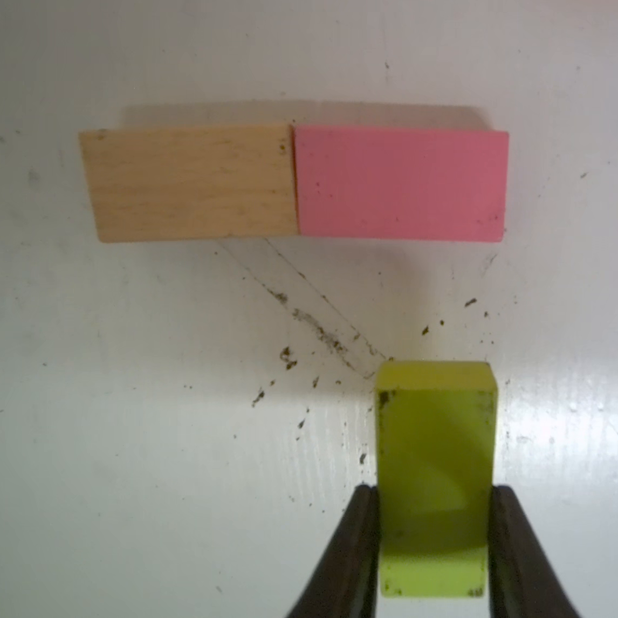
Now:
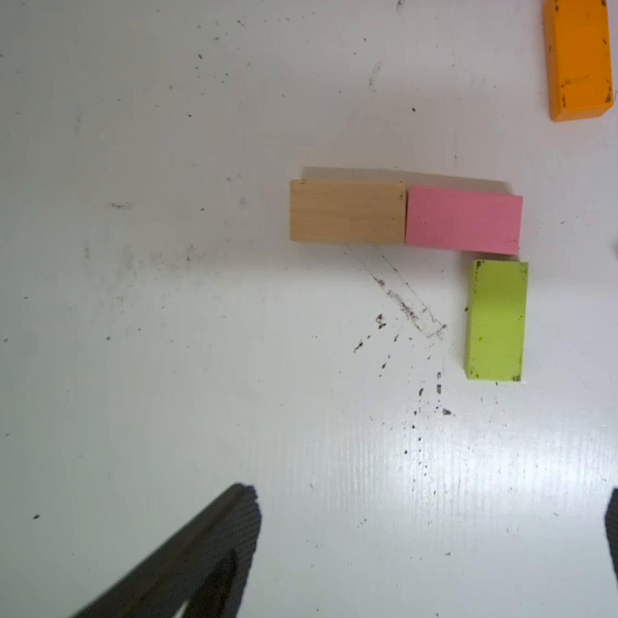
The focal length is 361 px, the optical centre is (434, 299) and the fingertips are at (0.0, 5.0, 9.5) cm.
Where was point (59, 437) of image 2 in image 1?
out of view
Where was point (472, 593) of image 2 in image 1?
out of view
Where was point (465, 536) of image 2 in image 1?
out of view
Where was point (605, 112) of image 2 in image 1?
out of view
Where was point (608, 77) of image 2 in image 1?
out of view
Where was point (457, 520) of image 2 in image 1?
out of view
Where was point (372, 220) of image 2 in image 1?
[237, 197]
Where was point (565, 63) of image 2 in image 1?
out of view
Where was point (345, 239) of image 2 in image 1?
[195, 233]
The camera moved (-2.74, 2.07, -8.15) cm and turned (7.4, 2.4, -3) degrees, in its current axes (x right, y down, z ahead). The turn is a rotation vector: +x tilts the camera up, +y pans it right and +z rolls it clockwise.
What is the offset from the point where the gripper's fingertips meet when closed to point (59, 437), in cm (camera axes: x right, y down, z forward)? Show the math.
Same point in image 1: out of view, so can't triangulate
Depth by eye ≈ 20.0 cm
Right of the camera ≈ -20.9 cm
Down from the camera ≈ 7.2 cm
Offset = (right, down, depth) − fingertips = (-20.9, 7.2, 20.0) − (0.0, 5.0, 9.5) = (-20.9, 2.2, 10.5) cm
Between the fingers? no
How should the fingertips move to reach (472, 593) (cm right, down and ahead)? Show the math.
Same point in image 1: out of view, so can't triangulate
Depth by eye ≈ 21.4 cm
Right of the camera ≈ 2.2 cm
Down from the camera ≈ 16.4 cm
Offset = (right, down, depth) − fingertips = (2.2, 16.4, 21.4) − (0.0, 5.0, 9.5) = (2.2, 11.4, 11.9) cm
Between the fingers? no
